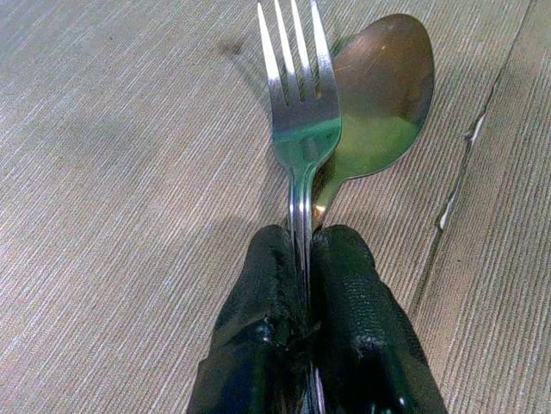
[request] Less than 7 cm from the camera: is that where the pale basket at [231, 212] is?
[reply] Can't see any pale basket.
[request] For this image, determine the depth of the surface at [1, 112]. (in centimetres)
[reply] 16.0 cm.
[request] From where this photo was taken, how far away is the spoon at [382, 95]? (in centimetres)
[reply] 11.9 cm.
[request] Estimate the camera's range to the surface at [17, 254]. (in centimetres)
[reply] 13.1 cm.
